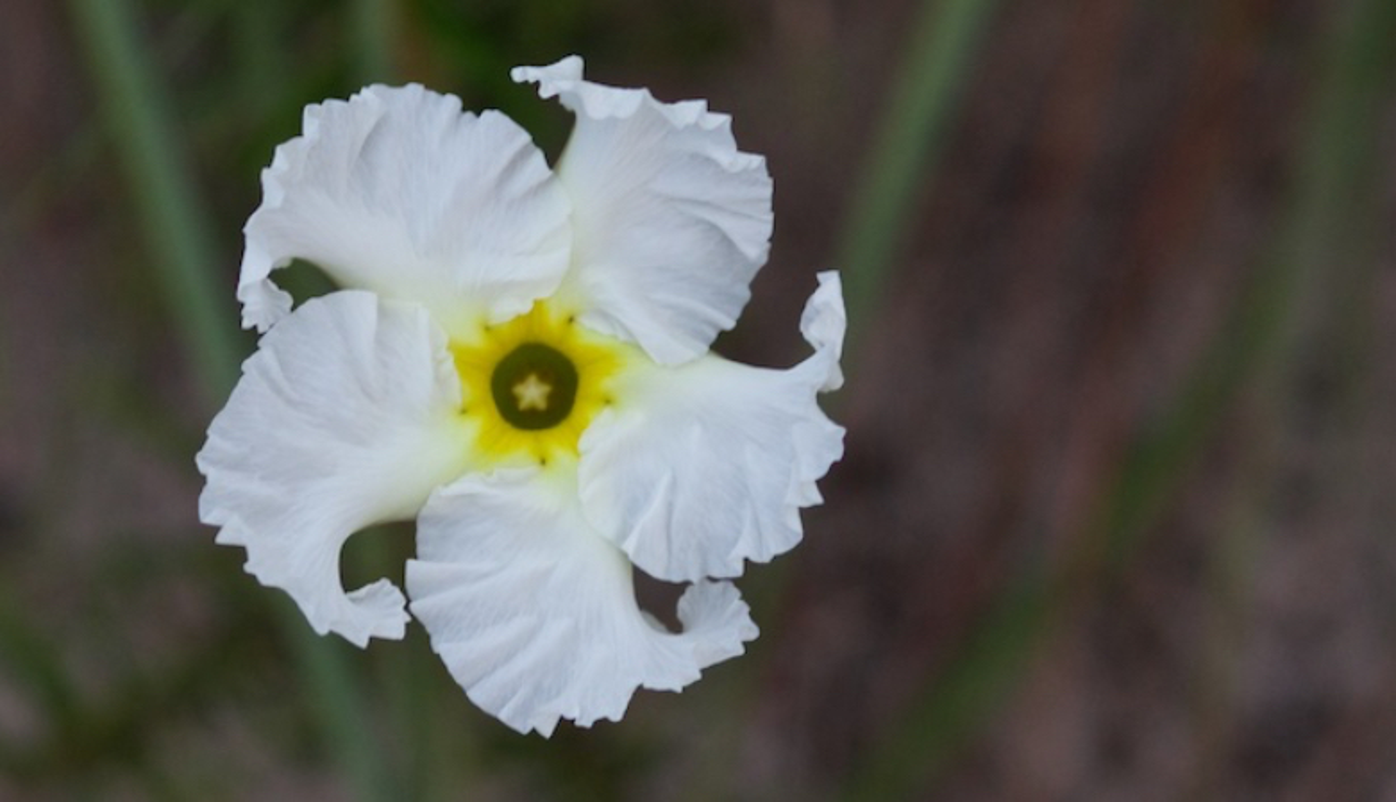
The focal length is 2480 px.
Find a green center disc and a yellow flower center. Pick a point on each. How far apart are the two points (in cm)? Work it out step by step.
Green center disc: pixel (535, 386), depth ≈ 16.2 cm
Yellow flower center: pixel (535, 384), depth ≈ 16.2 cm
Gap in the image plane ≈ 0.0 cm
Depth gap = 16.2 − 16.2 = 0.0 cm
Straight-line distance = √(gap in the image plane² + depth gap²) = √(0.0² + 0.0²) = 0.0 cm
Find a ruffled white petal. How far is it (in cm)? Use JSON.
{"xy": [333, 449], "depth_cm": 14.8}
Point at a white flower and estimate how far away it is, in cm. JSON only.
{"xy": [521, 390], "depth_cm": 16.1}
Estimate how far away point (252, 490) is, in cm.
14.3
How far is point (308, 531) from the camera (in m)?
0.15
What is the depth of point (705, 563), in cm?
14.9
